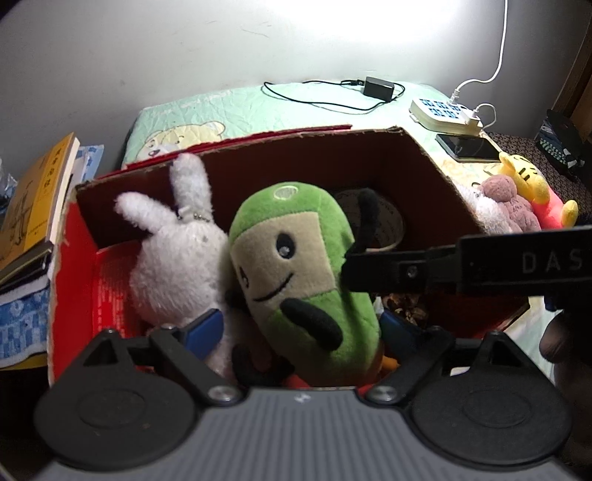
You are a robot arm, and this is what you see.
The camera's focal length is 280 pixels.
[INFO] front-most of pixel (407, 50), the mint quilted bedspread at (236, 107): mint quilted bedspread at (236, 107)
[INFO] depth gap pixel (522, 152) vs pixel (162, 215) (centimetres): 62.3
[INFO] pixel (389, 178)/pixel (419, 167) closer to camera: pixel (419, 167)
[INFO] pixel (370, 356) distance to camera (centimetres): 12.3
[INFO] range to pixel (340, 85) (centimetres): 55.5
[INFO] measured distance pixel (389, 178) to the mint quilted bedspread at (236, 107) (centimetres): 35.0
